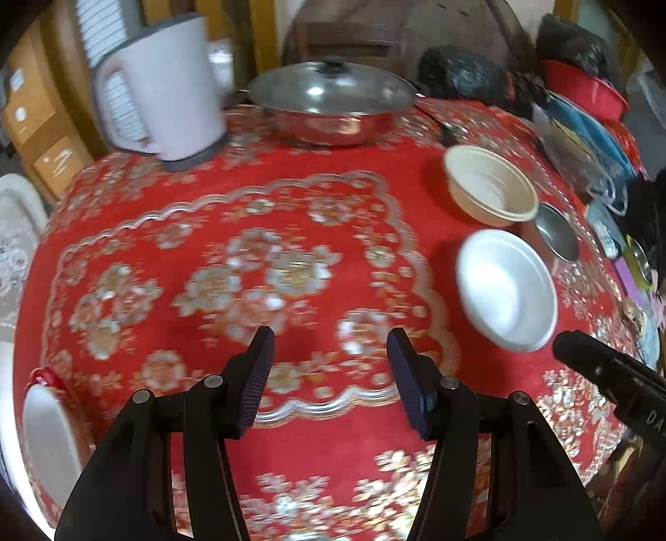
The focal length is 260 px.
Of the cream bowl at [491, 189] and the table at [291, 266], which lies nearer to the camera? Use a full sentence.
Measured from the camera, the closer of the cream bowl at [491, 189] and the table at [291, 266] is the table.
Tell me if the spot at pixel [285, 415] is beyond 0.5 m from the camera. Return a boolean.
False
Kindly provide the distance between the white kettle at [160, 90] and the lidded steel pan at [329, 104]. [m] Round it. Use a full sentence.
Taking depth into account, the white kettle at [160, 90] and the lidded steel pan at [329, 104] are 0.29 m apart.
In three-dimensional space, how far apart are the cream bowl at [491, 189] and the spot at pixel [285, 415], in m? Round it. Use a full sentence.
The vector from the cream bowl at [491, 189] to the spot at pixel [285, 415] has a length of 0.40 m.
